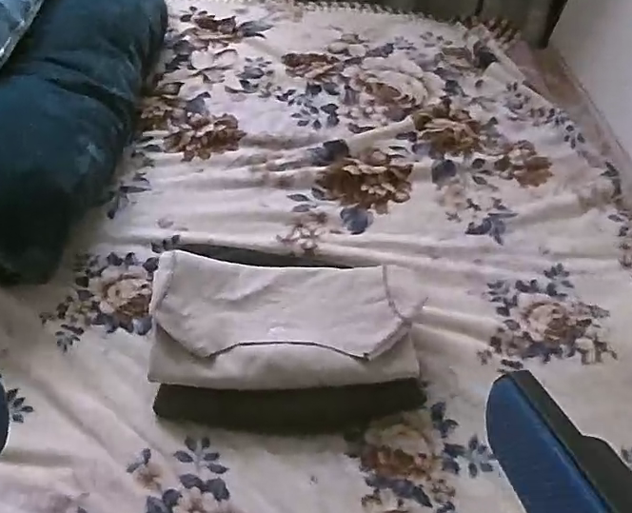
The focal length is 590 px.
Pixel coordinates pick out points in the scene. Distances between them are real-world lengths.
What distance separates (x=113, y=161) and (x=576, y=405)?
728 mm

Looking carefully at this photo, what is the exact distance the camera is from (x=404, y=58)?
1.151m

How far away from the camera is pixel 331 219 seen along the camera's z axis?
846 millimetres

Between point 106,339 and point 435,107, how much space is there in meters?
0.706

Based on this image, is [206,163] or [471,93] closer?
[206,163]

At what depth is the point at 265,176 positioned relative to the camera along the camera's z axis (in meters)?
0.887

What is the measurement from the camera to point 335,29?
1.191 meters

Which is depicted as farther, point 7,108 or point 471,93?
point 471,93

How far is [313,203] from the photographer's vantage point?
0.864 metres

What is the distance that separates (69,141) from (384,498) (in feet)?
1.914

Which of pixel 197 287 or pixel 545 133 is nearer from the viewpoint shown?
pixel 197 287

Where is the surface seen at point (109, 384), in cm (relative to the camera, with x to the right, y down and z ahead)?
(-23.7, 15.4, 64.5)

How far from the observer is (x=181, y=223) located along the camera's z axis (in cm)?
81.2

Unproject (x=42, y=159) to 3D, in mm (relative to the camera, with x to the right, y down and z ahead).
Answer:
(-334, -116, 656)

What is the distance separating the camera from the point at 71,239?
0.774 metres

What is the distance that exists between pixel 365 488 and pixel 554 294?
1.306ft

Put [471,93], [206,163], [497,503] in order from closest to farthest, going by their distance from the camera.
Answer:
1. [497,503]
2. [206,163]
3. [471,93]

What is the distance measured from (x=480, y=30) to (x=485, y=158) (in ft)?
1.552

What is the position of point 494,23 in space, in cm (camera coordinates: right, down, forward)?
(46.5, -57.4, 135.3)

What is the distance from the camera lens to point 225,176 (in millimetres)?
878

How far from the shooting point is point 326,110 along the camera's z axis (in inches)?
39.33

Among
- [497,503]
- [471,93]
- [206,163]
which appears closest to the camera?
[497,503]

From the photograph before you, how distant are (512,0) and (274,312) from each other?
1166 millimetres
